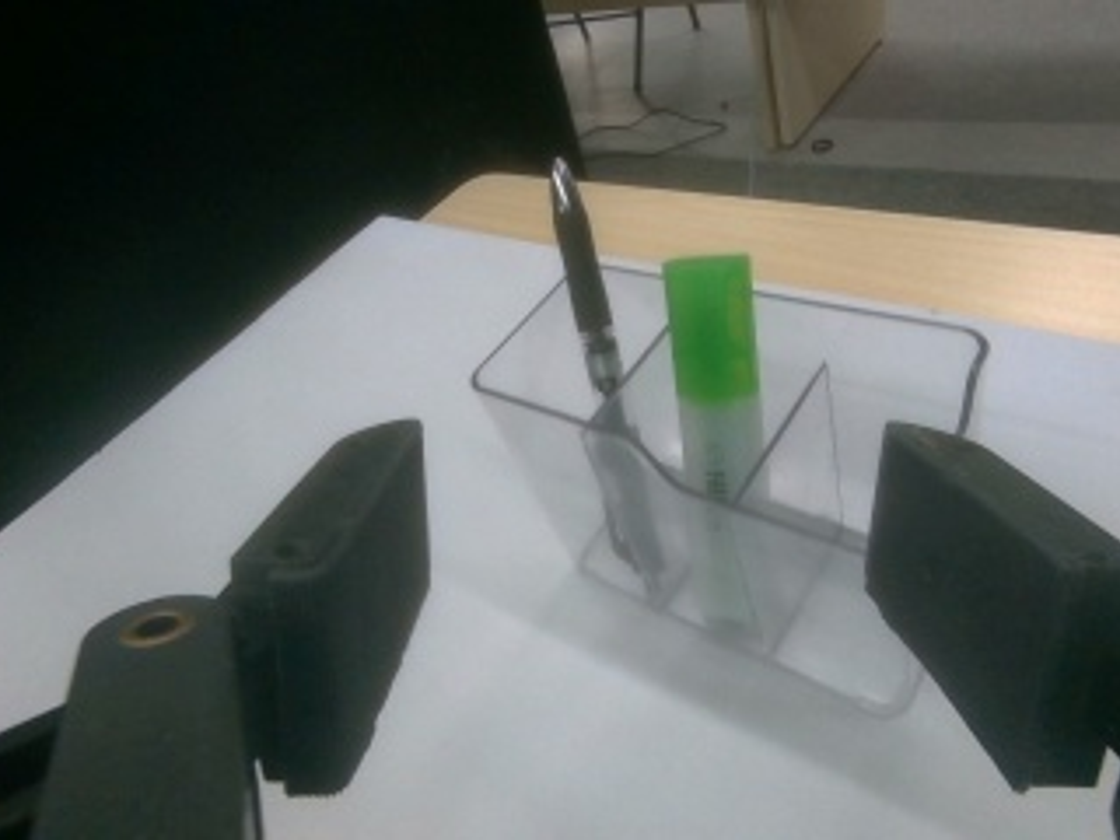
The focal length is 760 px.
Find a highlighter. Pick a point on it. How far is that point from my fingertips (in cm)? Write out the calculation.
Where the fingertips would meet: at (639, 479), depth ≈ 11.2 cm
Highlighter: at (708, 281), depth ≈ 21.1 cm
Forward = object depth - fingertip depth = 21.1 - 11.2 = 9.9 cm
Right of the fingertips ≈ 2.7 cm
Down from the fingertips ≈ -4.7 cm
Distance = √(forward² + right² + down²) = √(9.9² + 2.7² + (-4.7)²) = 11.3 cm
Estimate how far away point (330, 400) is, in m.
0.422
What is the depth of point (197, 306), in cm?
100.6
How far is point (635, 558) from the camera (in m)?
0.252
